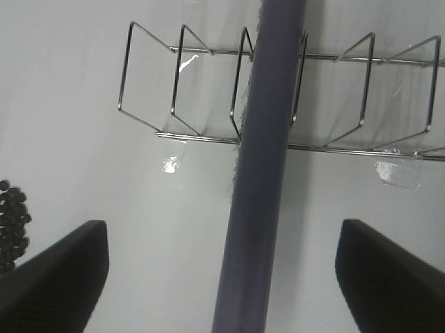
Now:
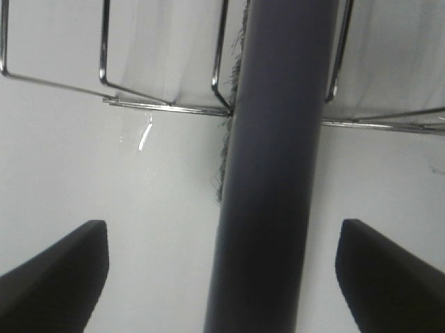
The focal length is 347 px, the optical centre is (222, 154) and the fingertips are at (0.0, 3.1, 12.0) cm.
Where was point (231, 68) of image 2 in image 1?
[240, 112]
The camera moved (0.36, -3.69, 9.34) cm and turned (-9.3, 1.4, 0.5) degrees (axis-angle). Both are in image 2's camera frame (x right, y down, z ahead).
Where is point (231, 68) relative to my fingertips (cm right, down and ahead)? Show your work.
Match in image 1: (240, 112)
Lens distortion: small
Without the rotation = (240, 112) rotated by (9.3, -1.4, -0.5) degrees = (231, 53)
Shift in y = 53 - 68 = -15 px
Pixels from centre = 53 - 154 = -101 px
Depth = (focal length * move down - pixels from centre * move ahead) / shift = (347 * (-3.69) - (-101) * 9.34) / (-15) = (-1280.43 - (-943.34)) / (-15) = -337.09 / (-15) = 22.5 cm
Right of the camera = (x - centre x) * depth / focal length = (231 - 222) * 22.5 / 347 = 0.6 cm
Down from the camera = (y - centre y) * depth / focal length = (68 - 154) * 22.5 / 347 = -5.6 cm
Offset = (right, down, depth) - fingertips = (0.6, -5.6, 22.5) - (0.0, 3.1, 12.0) = (0.6, -8.7, 10.5) cm
If I closed now, would that point be between the fingertips? no
